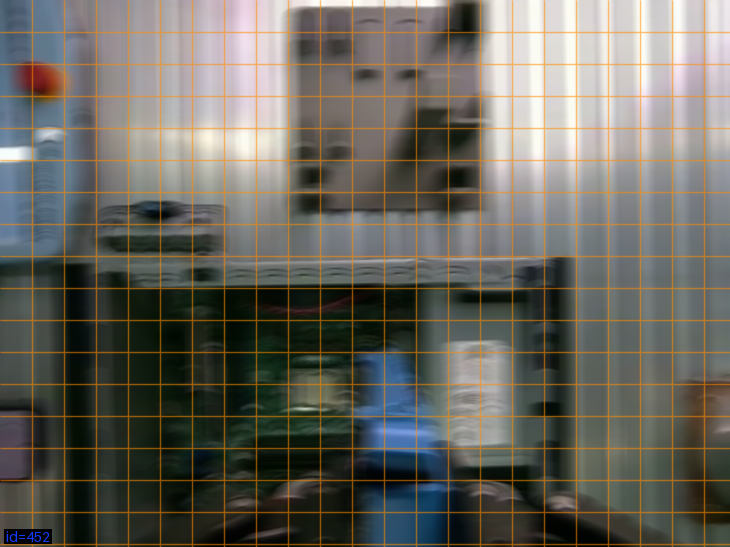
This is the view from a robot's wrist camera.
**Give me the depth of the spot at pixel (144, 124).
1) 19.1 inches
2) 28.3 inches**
1

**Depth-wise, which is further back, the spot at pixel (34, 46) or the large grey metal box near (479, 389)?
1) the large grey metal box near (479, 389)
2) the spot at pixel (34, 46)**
2

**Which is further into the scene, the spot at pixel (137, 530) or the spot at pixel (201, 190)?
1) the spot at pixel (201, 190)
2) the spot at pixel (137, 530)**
1

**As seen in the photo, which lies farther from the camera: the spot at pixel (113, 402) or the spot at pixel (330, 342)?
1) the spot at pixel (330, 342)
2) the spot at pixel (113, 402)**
1

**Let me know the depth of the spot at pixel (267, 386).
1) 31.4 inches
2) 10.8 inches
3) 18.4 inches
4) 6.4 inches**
3

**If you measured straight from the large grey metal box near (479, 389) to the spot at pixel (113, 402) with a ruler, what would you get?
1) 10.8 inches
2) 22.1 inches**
1

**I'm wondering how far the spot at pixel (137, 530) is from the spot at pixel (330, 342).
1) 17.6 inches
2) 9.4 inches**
2

